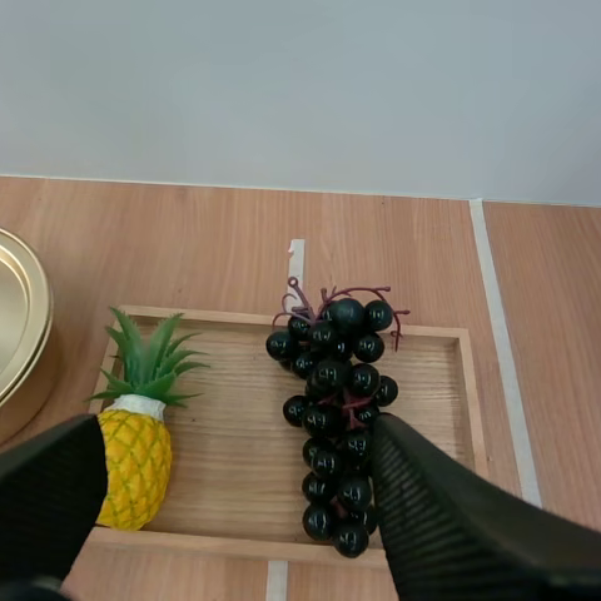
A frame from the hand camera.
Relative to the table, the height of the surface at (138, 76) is 11.2 cm.
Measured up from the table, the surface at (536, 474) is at 0.0 cm.
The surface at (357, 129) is 7.2 cm above the table.
